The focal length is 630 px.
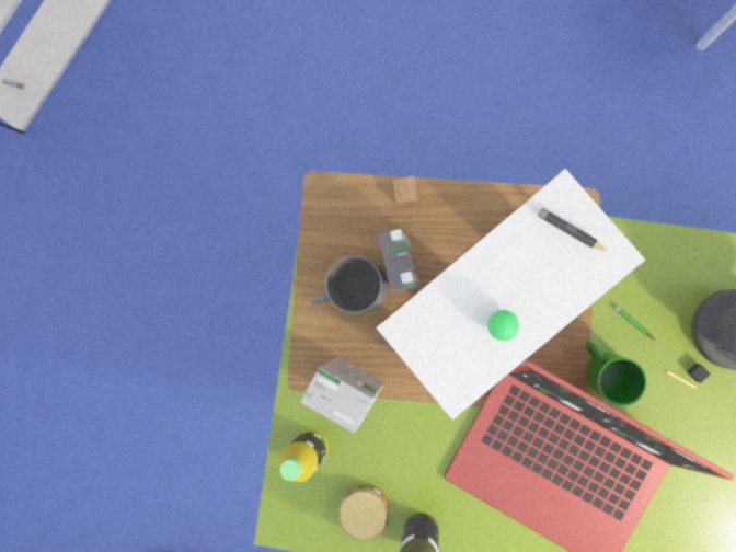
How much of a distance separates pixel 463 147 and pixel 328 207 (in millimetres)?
902

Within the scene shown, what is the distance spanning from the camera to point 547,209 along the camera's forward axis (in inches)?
31.05

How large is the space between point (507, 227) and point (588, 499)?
0.53 meters

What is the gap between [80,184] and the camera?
2034 mm

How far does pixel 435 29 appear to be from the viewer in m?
1.91

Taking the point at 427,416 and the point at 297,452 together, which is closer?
the point at 297,452

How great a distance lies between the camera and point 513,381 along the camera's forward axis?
104.4 cm

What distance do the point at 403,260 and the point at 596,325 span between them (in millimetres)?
379

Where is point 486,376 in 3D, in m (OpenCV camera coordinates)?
(0.152, 0.128, 0.792)

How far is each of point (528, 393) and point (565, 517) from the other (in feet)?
0.70

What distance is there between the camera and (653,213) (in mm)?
1810

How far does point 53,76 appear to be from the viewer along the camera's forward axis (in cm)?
204.1

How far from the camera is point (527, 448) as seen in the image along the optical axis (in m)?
1.04

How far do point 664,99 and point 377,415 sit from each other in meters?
1.37

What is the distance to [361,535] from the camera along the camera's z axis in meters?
1.04

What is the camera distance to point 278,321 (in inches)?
76.37

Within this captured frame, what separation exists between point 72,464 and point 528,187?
1.70 m

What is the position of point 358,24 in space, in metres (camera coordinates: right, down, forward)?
(-0.027, -0.778, 1.939)

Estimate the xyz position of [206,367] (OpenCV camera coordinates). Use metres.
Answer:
(-0.497, 0.283, 1.964)
